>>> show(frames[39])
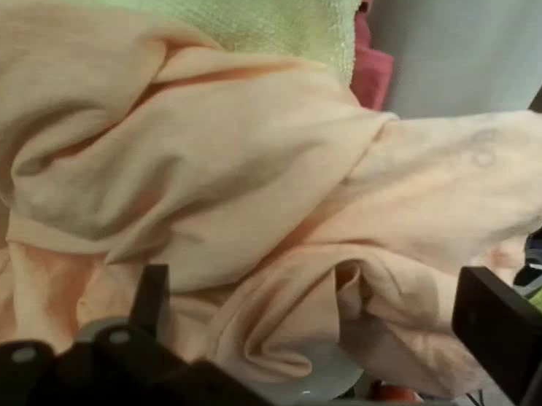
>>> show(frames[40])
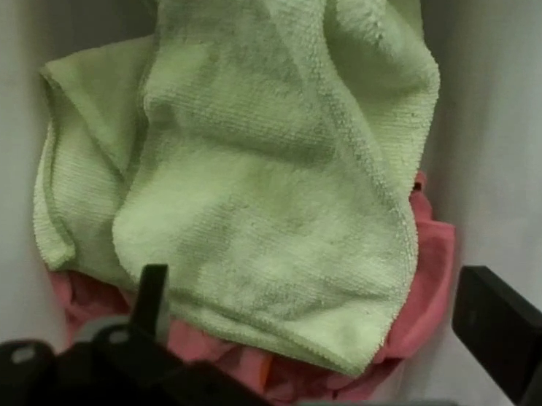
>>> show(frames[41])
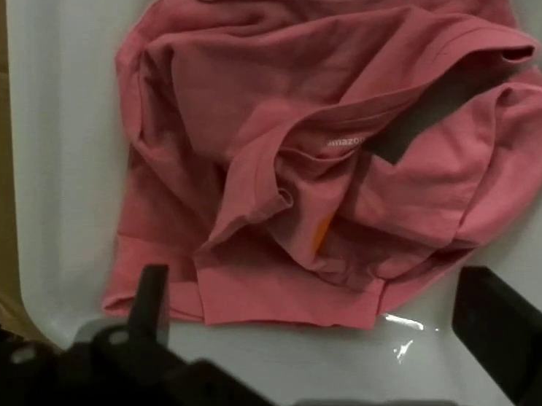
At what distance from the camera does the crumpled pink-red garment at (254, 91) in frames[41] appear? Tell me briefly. 28.8 centimetres.
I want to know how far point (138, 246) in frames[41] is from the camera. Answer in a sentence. Point (138, 246) in frames[41] sits about 36.3 centimetres away.
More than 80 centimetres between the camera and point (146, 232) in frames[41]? No
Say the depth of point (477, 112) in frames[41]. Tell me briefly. Close to 26.6 centimetres.
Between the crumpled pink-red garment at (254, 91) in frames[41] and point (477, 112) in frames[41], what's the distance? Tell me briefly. Estimated: 10.9 centimetres.
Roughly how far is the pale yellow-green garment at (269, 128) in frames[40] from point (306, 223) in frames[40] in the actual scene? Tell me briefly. Best guess: 5.2 centimetres.
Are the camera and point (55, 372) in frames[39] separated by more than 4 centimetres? Yes
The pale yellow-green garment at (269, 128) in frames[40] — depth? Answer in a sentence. I'd estimate 24.6 centimetres.
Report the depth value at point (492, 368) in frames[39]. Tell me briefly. About 14.5 centimetres from the camera.
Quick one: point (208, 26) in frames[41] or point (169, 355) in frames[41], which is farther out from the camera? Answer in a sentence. Point (208, 26) in frames[41] is further.
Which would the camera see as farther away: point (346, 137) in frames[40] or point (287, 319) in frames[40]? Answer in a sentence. Point (287, 319) in frames[40] is farther.
